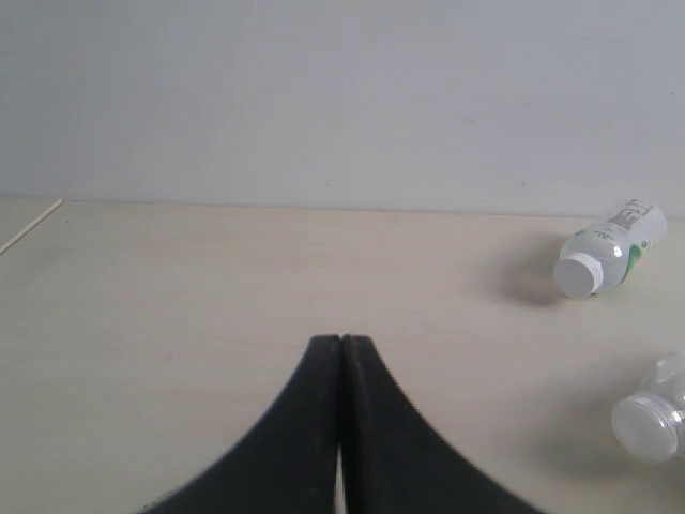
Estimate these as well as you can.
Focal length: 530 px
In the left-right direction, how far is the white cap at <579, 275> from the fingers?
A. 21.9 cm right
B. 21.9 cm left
A. 21.9 cm right
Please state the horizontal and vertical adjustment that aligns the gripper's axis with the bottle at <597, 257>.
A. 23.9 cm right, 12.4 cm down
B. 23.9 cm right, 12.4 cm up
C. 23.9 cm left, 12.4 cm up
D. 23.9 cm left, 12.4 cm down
A. 23.9 cm right, 12.4 cm down
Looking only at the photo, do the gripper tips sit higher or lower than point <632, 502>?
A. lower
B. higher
B. higher
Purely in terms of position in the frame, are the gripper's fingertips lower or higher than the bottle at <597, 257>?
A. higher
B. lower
B. lower
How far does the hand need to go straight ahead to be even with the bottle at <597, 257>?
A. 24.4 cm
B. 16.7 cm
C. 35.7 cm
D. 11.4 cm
C. 35.7 cm
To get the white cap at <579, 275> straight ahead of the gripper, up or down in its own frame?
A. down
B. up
A. down
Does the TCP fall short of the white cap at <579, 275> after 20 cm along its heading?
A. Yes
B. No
A. Yes
